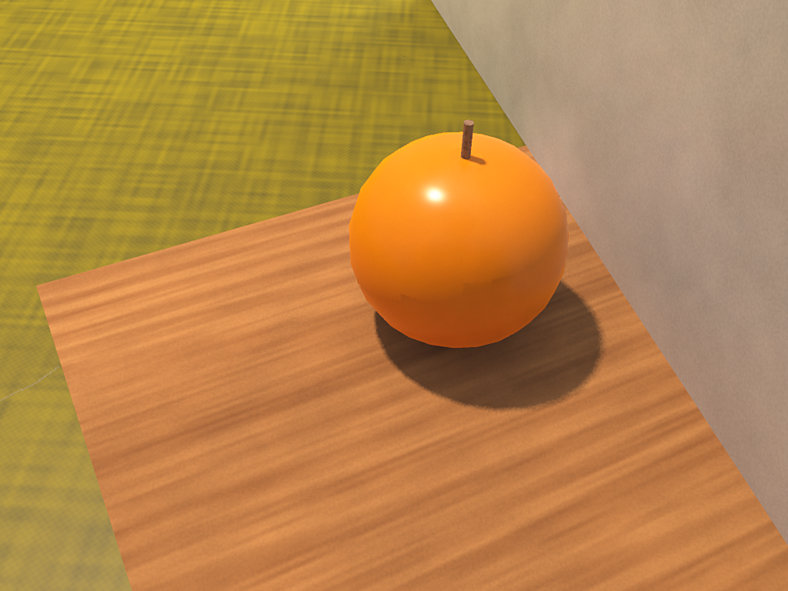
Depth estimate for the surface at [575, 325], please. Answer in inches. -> 10.2 in
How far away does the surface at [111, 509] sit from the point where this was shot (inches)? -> 8.3 in
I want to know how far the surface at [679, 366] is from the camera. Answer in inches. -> 9.6 in
